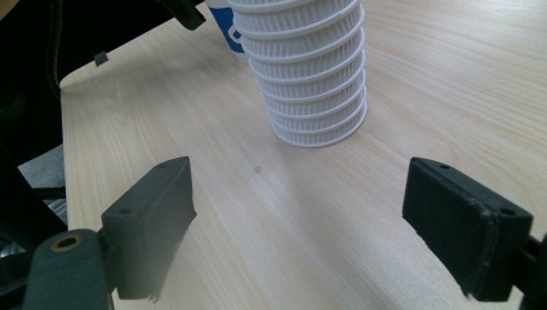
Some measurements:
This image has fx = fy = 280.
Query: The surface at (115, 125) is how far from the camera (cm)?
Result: I'd estimate 30.8 cm.
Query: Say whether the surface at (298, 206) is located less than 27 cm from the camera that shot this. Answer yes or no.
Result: yes
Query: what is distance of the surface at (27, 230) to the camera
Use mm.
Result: 423 mm, roughly.
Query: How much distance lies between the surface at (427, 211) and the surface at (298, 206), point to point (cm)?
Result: Just about 10.3 cm.
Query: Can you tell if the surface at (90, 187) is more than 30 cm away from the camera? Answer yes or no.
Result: no
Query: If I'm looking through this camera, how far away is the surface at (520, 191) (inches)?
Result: Roughly 5.9 in.
